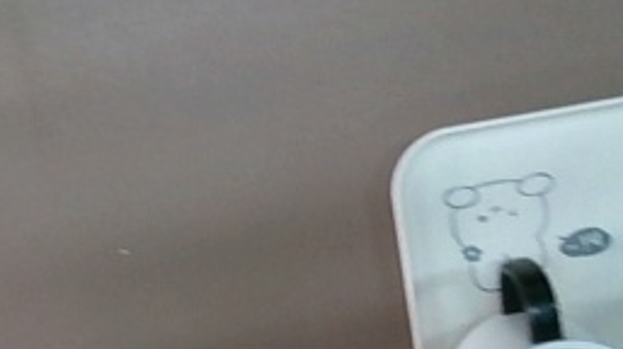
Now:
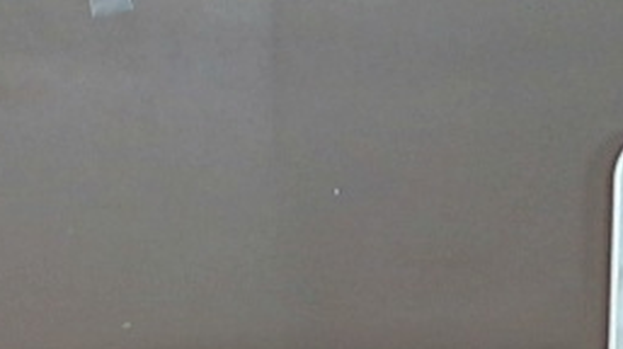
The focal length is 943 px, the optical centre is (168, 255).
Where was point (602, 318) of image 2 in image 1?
[409, 332]
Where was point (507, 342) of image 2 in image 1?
out of view
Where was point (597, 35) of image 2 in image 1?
[356, 55]
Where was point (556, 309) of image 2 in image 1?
[362, 330]
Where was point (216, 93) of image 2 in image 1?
out of view
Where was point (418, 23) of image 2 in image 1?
[173, 74]
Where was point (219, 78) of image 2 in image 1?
out of view
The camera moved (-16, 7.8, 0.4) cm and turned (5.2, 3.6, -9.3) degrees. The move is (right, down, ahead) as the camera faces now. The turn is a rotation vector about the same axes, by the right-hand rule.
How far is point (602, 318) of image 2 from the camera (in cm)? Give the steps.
Match in image 1: (409, 332)
Lens distortion: small
Without the rotation = (409, 332) rotated by (-5.2, -3.6, 9.3) degrees = (327, 450)
Disparity in x = 327 - 602 = -275 px
Pixels from centre = 327 - 168 = 159 px
Depth = (focal length × move right - pixels from centre × move ahead) / disparity = (943 × (-16) - 159 × 0.4) / (-275) = (-15088 - 63.6) / (-275) = -15151.6 / (-275) = 55.1 cm
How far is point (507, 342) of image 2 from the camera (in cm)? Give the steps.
Match in image 1: out of view, so can't triangulate
Estimated depth ≈ 54.8 cm
